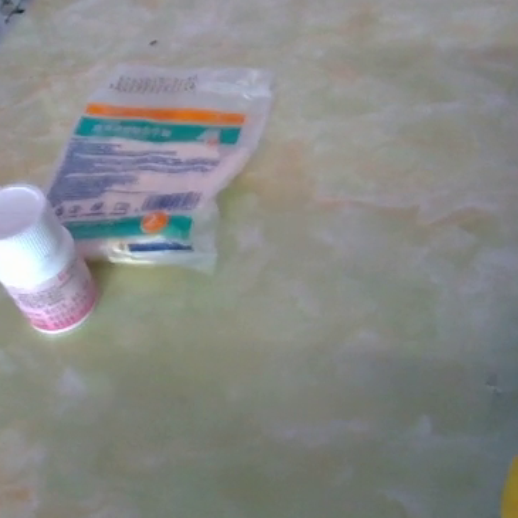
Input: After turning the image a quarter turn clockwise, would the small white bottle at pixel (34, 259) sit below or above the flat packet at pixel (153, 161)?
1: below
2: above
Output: 2
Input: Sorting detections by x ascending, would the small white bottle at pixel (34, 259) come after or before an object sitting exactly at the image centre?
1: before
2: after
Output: 1
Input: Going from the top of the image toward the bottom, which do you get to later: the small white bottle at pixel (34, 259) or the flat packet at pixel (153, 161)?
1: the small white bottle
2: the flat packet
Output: 1
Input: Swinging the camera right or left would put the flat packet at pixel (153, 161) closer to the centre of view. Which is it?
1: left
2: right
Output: 1
